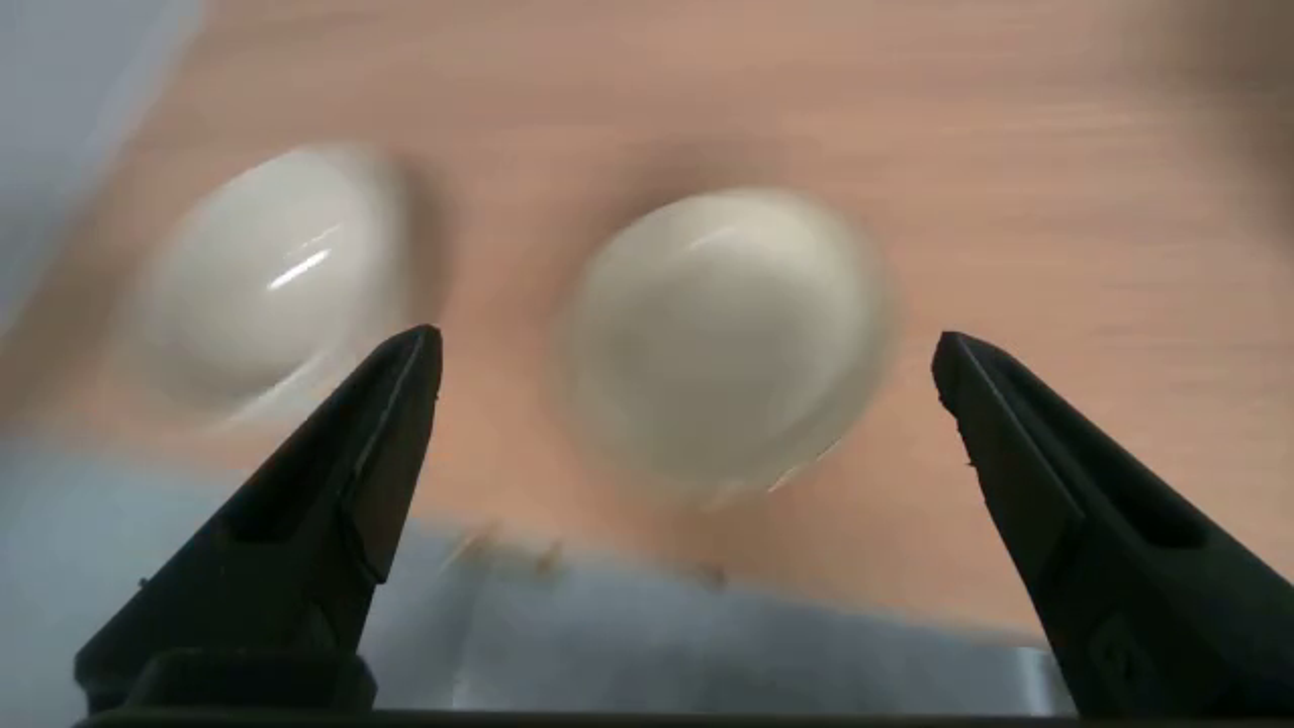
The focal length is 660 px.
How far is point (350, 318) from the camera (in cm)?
37.4
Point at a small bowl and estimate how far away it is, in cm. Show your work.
Pixel: (724, 342)
Edge pixels: (638, 473), (813, 203)
Apparent size = √((813 - 638)² + (473 - 203)²) = 322 px
Actual size ≈ 15.0 cm
Distance = focal length × actual size / apparent size = 660 × 15.0 / 322 = 30.7 cm
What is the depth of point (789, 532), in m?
0.248
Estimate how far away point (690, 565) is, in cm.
25.4
